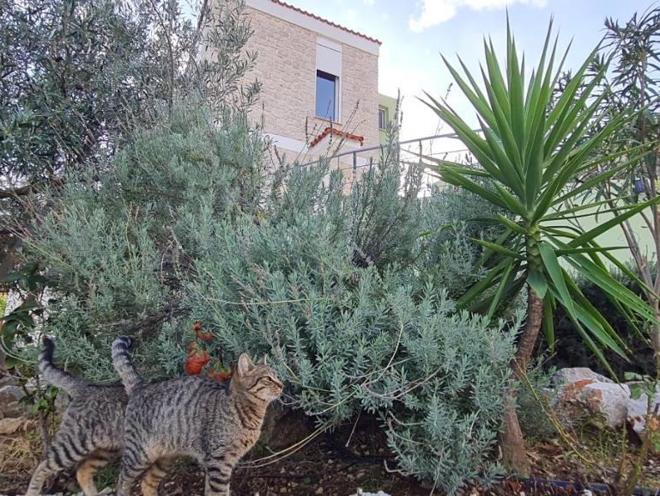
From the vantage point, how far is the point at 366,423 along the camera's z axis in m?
2.74

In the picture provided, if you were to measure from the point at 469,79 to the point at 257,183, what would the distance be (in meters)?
1.53

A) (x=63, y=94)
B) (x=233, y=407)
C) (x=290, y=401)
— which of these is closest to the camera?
(x=233, y=407)

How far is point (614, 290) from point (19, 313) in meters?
3.43

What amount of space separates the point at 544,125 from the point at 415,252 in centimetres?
101

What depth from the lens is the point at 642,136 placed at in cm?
404

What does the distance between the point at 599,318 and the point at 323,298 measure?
1640mm

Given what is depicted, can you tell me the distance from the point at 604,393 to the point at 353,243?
1.80 metres

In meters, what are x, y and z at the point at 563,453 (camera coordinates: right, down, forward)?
(1.24, 1.10, 2.62)

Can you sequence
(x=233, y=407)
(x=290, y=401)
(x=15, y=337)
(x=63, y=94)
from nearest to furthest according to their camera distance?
(x=233, y=407), (x=290, y=401), (x=15, y=337), (x=63, y=94)

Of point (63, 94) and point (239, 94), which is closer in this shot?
point (63, 94)

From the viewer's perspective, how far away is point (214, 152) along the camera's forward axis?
3.12 m

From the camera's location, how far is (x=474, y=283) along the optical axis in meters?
2.92

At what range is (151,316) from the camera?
101 inches

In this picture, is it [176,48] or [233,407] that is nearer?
[233,407]

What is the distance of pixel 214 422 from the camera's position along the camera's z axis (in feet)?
6.63

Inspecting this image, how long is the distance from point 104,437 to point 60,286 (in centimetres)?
103

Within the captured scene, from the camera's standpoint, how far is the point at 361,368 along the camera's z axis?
2056 mm

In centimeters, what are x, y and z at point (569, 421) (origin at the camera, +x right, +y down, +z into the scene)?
(134, 98, 276)

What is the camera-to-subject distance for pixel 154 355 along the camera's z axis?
260cm

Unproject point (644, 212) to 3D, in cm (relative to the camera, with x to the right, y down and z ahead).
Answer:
(331, -37, 521)

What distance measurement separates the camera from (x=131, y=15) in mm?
4538
